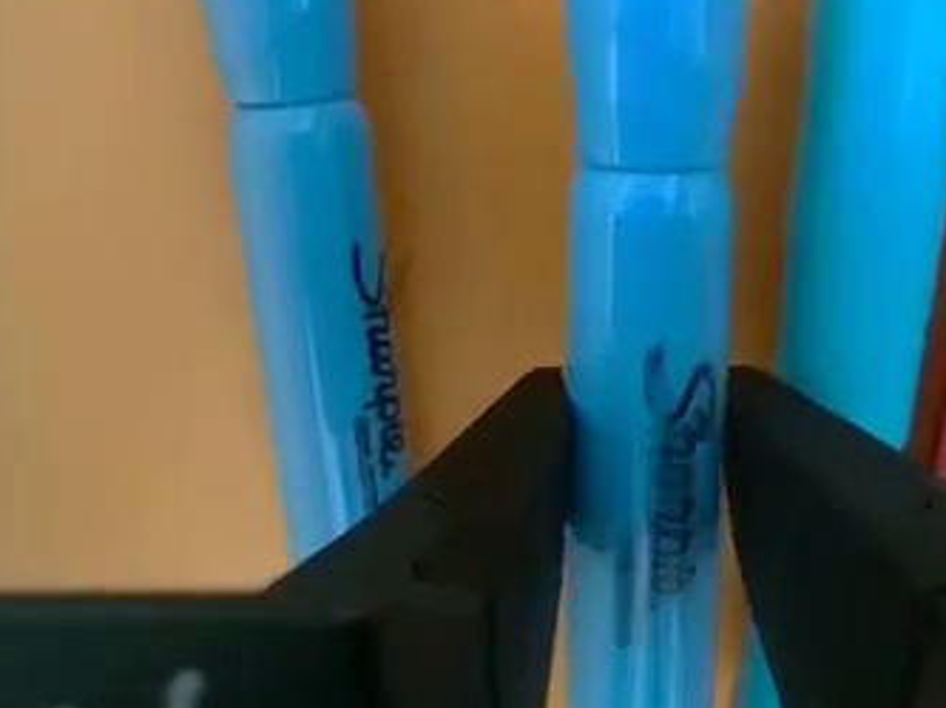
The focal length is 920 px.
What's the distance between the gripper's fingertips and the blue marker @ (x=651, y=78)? 4.3 centimeters.
